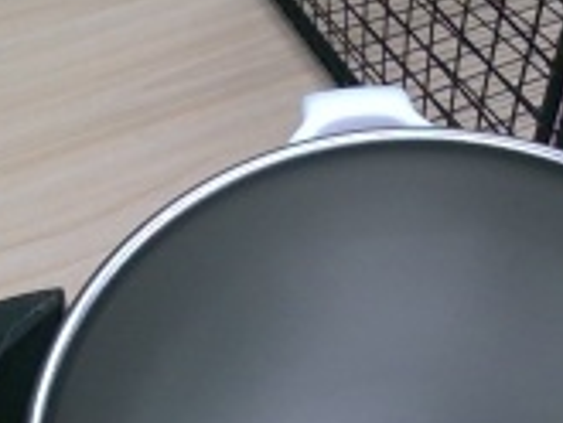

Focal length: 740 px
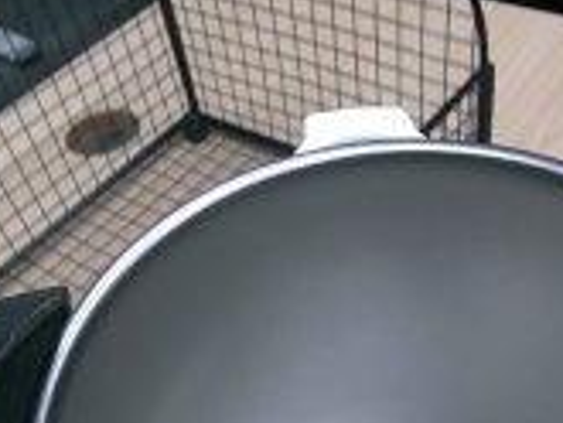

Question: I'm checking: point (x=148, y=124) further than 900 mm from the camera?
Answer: No

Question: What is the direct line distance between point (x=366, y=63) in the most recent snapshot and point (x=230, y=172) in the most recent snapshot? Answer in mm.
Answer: 138 mm

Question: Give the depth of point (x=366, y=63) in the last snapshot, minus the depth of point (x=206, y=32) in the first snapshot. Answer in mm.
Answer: 211 mm

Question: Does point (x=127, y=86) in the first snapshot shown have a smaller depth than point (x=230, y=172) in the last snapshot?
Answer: Yes

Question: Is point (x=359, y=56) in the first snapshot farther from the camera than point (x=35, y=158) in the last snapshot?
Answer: No

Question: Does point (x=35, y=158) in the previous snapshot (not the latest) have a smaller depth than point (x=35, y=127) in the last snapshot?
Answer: Yes

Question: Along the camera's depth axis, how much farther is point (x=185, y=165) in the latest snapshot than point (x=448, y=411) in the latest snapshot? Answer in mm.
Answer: 360 mm

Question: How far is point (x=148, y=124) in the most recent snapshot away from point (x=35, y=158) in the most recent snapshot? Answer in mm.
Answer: 74 mm

